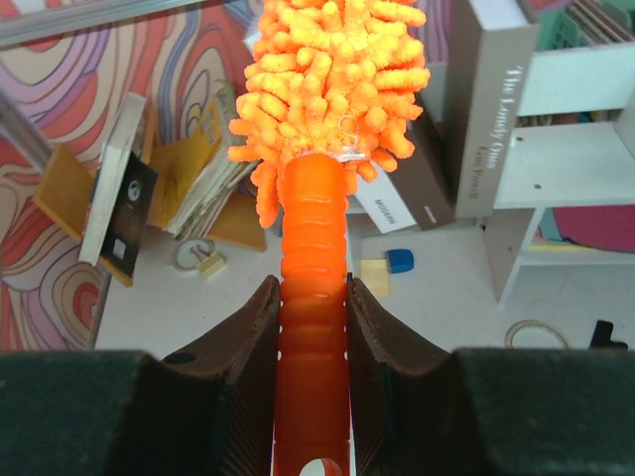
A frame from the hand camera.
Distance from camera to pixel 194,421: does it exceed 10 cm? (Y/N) N
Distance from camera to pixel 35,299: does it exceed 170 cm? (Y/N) N
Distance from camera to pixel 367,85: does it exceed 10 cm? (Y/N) Y
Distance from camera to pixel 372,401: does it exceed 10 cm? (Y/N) N
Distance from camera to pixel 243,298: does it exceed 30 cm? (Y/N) Y
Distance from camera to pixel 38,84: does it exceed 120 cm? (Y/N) N
